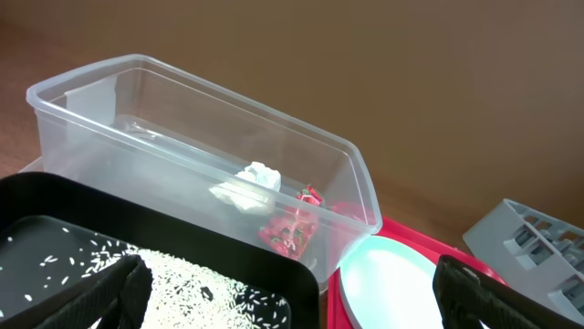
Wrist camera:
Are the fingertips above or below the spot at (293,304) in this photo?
Above
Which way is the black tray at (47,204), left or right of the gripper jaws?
Left
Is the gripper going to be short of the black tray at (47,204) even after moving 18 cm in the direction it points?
No
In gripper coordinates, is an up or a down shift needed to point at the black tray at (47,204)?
Down
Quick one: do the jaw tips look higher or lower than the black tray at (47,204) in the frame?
Lower
